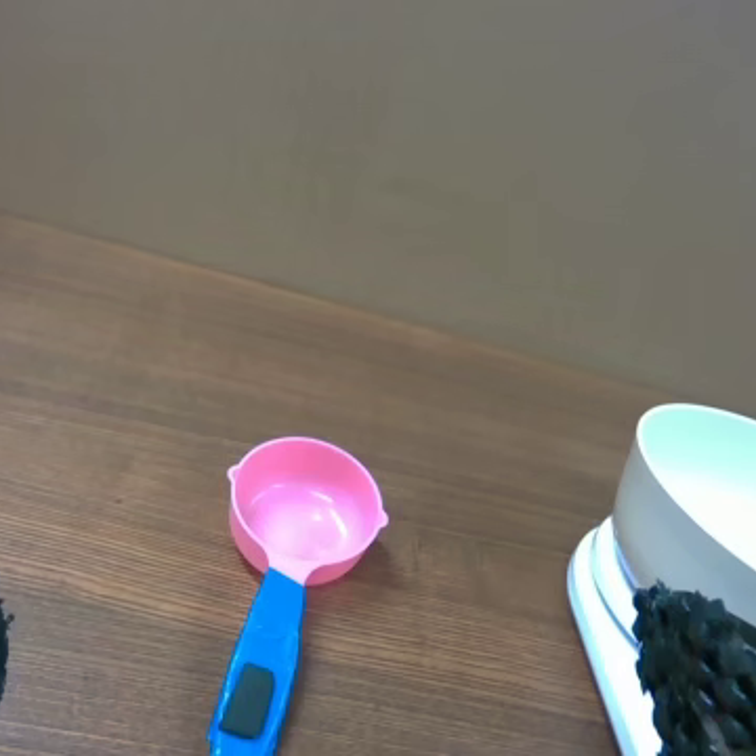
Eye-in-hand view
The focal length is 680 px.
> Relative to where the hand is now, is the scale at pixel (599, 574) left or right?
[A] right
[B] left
[A]
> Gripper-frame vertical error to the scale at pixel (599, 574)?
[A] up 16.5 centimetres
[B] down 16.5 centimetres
[B]
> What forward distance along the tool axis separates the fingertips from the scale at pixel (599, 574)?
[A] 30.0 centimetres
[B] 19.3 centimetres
[B]
